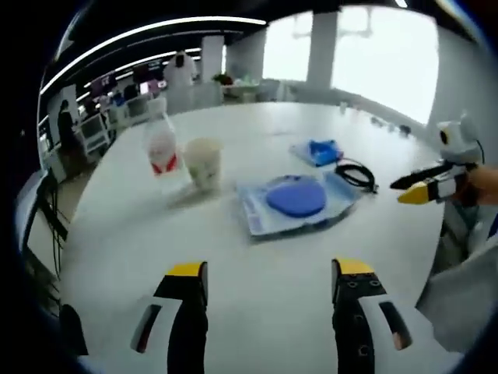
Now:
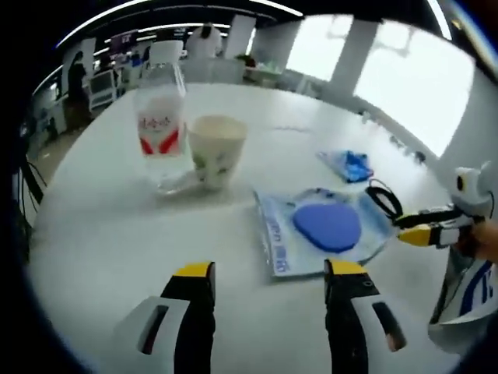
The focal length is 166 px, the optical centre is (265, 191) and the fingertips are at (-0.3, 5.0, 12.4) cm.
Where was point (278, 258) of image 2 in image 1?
[253, 223]
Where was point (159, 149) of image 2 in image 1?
[166, 169]
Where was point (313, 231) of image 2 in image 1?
[282, 204]
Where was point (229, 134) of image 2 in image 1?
[209, 148]
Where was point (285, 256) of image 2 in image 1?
[259, 222]
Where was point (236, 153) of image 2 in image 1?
[216, 160]
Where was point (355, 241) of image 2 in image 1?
[321, 207]
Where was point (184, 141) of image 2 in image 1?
[180, 160]
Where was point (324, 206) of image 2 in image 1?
[292, 186]
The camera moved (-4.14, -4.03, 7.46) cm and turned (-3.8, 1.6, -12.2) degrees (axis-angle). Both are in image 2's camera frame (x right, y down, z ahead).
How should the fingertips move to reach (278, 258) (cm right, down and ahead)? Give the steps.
Same point in image 1: (253, 223)
Lens distortion: small
Corrected for the turn = (253, 223) rotated by (3.8, -1.6, 12.2) degrees = (243, 208)
Disparity in y = 208 − 258 = -50 px
Pixels from centre = 208 − 191 = 17 px
Depth = (focal length × move down − pixels from centre × move ahead) / disparity = (166 × (-4.03) − 17 × 7.46) / (-50) = (-668.98 − 126.82) / (-50) = -795.8 / (-50) = 15.9 cm
Right of the camera ≈ 1.3 cm
Down from the camera ≈ 6.8 cm
From the fingertips = (right, down, depth) − fingertips = (1.3, 6.8, 15.9) − (-0.3, 5.0, 12.4) = (1.6, 1.8, 3.5) cm
Between the fingers? no
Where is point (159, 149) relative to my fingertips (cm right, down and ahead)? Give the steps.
Same point in image 1: (166, 169)
Lens distortion: too large to triangulate
Estimated depth ≈ 13.5 cm
Right of the camera ≈ -10.4 cm
Down from the camera ≈ -4.1 cm
From the fingertips = (right, down, depth) − fingertips = (-10.4, -4.1, 13.5) − (-0.3, 5.0, 12.4) = (-10.1, -9.1, 1.1) cm
Between the fingers? no
